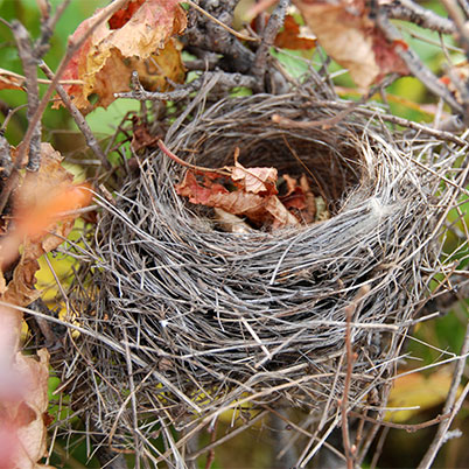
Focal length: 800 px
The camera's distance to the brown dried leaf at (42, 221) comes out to 260mm.
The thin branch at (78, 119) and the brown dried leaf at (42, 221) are 52mm apart.
